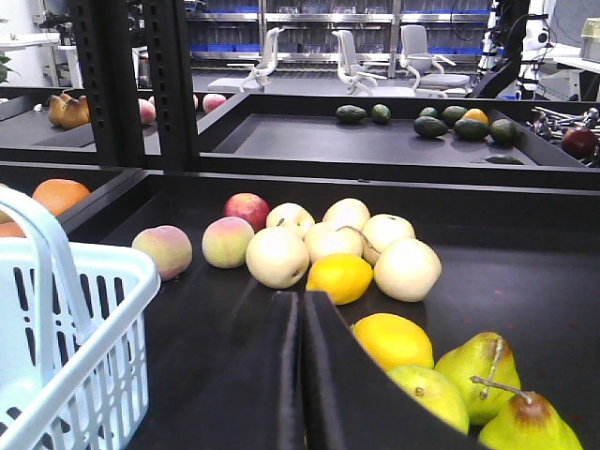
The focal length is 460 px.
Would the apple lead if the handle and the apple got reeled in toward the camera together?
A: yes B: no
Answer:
B
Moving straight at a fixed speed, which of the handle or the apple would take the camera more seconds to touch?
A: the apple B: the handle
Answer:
A
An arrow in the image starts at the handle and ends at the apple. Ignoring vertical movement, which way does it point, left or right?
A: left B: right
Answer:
B
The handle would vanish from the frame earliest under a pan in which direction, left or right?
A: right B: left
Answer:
A
